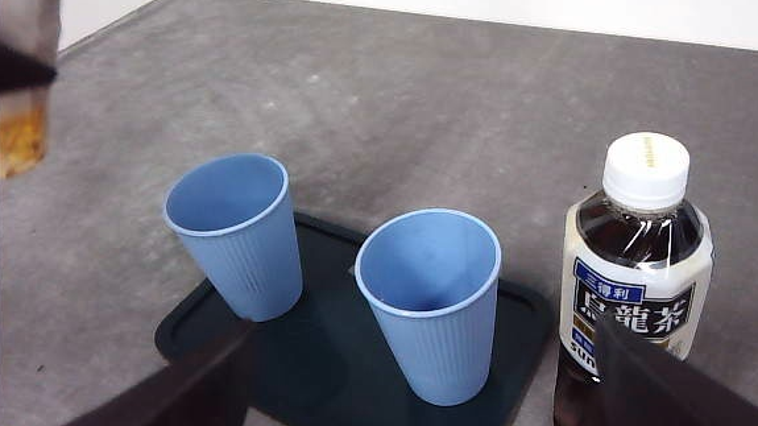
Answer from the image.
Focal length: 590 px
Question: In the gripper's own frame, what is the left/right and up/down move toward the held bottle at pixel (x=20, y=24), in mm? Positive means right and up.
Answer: [-146, 51]

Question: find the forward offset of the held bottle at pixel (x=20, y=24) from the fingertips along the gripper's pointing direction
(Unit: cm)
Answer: 11.7

